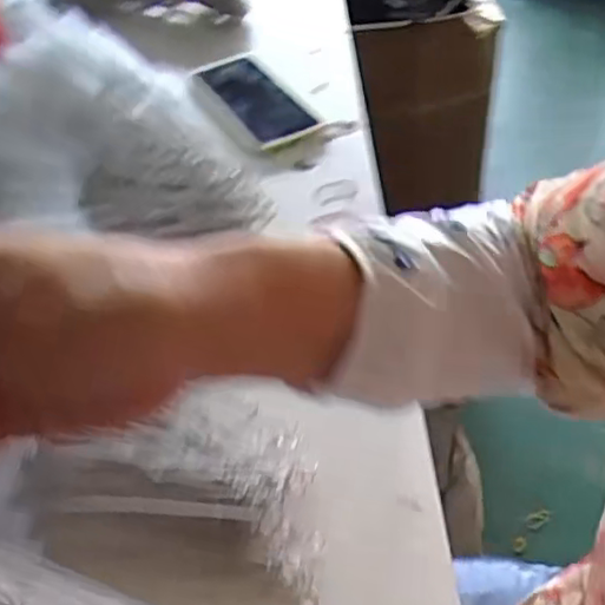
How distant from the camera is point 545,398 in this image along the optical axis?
343mm

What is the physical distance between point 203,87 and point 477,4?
0.902 meters

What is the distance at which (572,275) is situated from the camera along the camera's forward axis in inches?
12.04

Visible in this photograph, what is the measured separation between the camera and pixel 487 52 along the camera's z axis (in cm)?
140.6

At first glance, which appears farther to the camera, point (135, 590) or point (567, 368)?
point (135, 590)

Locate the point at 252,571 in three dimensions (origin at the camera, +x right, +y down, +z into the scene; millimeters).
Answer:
(-26, 145, 403)

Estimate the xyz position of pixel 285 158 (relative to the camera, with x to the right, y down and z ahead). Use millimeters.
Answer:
(-15, -130, 674)

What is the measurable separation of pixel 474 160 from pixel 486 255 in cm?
137.7

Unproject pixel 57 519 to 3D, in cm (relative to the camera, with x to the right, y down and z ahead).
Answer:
(-13.0, 11.6, 40.1)

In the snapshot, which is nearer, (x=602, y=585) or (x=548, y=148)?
(x=602, y=585)

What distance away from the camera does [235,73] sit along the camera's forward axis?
2.480 ft

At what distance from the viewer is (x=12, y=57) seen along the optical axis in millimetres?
566

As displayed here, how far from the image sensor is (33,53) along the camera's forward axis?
568 mm

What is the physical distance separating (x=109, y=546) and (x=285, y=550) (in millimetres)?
95

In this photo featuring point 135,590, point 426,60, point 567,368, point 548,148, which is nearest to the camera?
point 567,368

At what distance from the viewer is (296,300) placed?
0.827 ft

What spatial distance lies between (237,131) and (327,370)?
1.488 ft

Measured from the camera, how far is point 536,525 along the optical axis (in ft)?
3.835

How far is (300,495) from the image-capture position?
42.9cm

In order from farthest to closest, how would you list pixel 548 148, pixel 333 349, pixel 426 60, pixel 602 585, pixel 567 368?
pixel 548 148, pixel 426 60, pixel 567 368, pixel 333 349, pixel 602 585

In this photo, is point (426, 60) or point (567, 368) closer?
point (567, 368)

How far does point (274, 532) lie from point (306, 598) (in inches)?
1.50

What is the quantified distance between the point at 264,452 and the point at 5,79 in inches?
13.41
